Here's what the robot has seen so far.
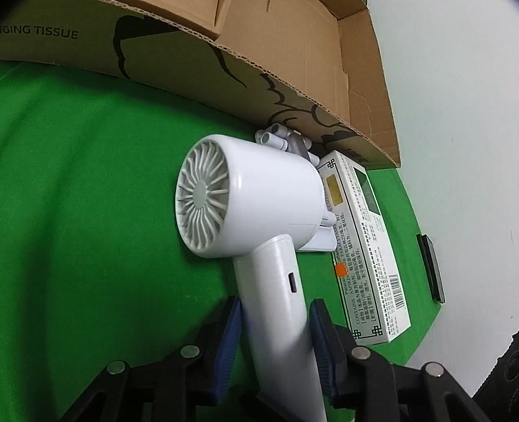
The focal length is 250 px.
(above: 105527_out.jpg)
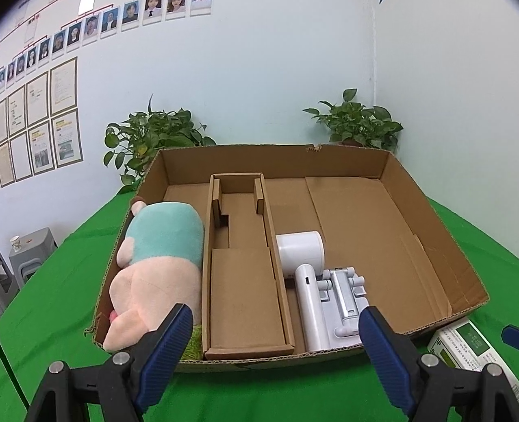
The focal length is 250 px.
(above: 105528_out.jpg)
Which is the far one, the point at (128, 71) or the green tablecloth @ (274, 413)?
The point at (128, 71), it's more distant.

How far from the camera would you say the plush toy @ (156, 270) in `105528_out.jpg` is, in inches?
8.2 inches from the camera.

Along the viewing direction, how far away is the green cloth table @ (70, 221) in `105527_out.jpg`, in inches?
I'd estimate 3.5 inches.

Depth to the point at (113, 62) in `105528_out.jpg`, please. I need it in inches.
The camera is 37.2 inches from the point at (113, 62) in `105528_out.jpg`.

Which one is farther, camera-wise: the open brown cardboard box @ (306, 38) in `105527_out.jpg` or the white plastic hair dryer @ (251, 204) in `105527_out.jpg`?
The open brown cardboard box is farther.

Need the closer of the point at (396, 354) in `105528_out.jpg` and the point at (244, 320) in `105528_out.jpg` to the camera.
The point at (396, 354) in `105528_out.jpg`, I think.

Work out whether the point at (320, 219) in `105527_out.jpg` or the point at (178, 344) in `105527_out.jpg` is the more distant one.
The point at (320, 219) in `105527_out.jpg` is more distant.

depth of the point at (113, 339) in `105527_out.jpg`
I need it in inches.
About 3.2 inches.

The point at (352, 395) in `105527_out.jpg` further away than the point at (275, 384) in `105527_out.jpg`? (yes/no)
no

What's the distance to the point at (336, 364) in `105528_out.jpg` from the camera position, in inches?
About 8.8 inches from the camera.

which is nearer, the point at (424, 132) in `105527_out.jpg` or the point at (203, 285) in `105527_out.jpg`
The closer one is the point at (203, 285) in `105527_out.jpg`.

